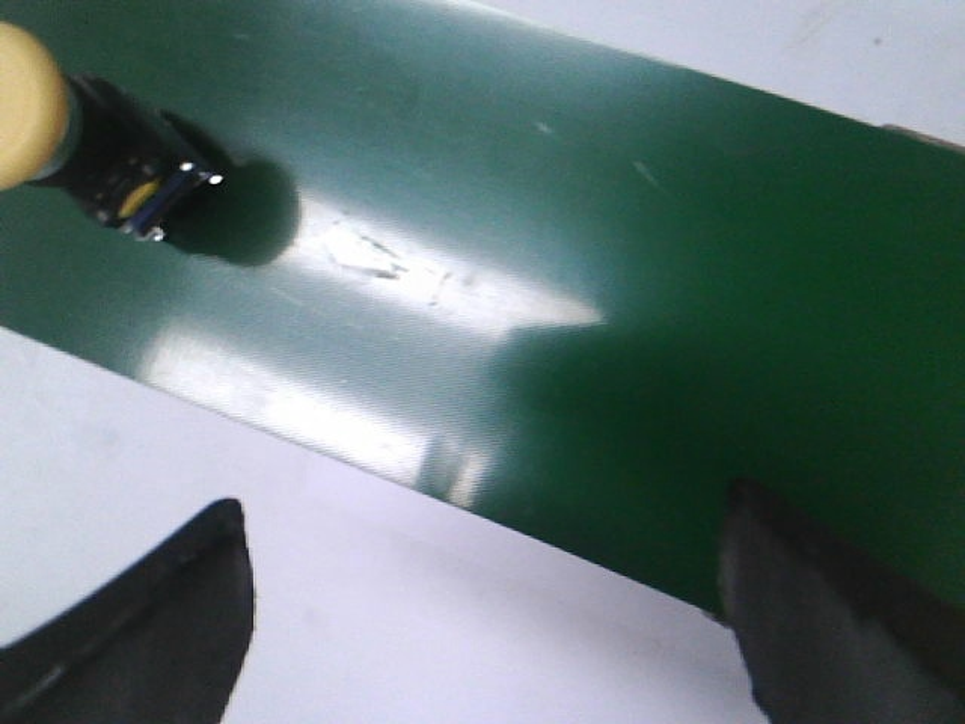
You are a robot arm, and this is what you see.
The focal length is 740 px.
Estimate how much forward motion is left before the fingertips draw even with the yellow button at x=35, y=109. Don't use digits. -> seven centimetres
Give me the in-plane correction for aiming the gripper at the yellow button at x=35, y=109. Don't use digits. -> left: ten centimetres; up: six centimetres
